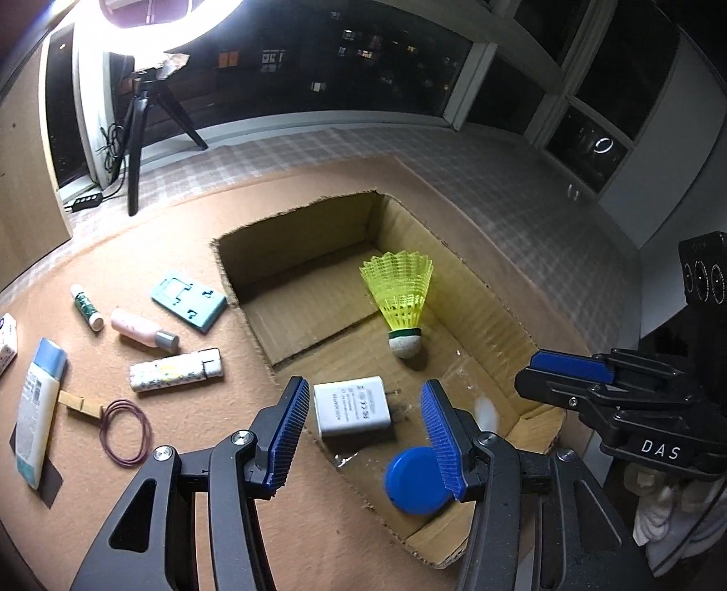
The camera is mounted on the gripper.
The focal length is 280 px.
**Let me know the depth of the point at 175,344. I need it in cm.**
18.2

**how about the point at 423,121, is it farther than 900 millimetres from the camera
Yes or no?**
No

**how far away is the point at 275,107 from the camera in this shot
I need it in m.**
0.419

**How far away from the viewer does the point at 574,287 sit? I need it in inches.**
14.9

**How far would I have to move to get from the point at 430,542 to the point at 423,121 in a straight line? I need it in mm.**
844

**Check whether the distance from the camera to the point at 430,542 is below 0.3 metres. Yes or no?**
Yes

